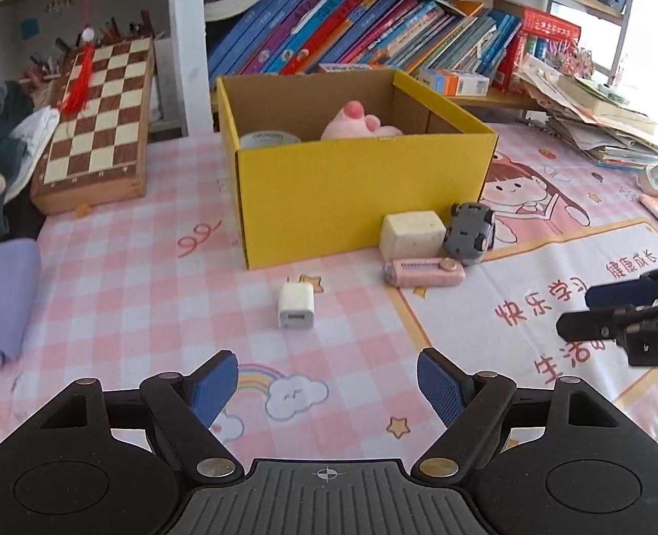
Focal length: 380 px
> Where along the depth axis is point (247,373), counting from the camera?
Approximately 262 mm.
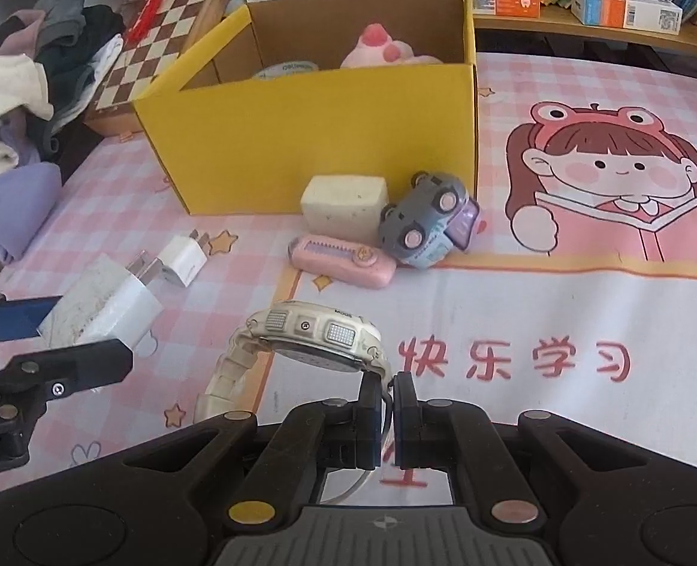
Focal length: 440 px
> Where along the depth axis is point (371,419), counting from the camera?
Approximately 102 mm.
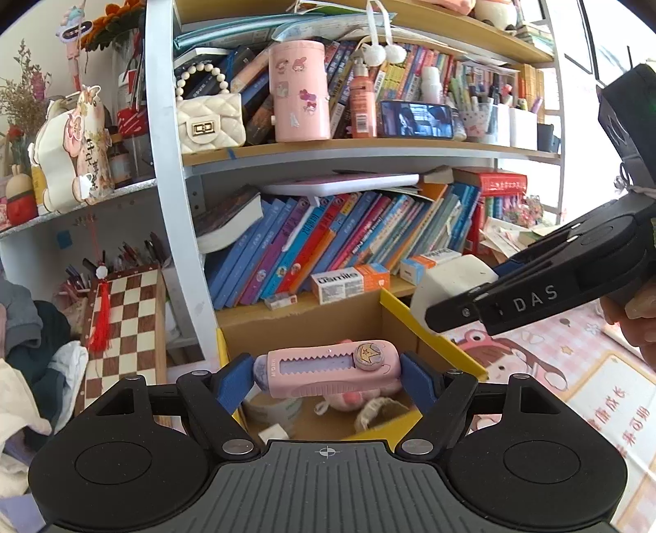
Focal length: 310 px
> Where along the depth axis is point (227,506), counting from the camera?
Approximately 41 mm.
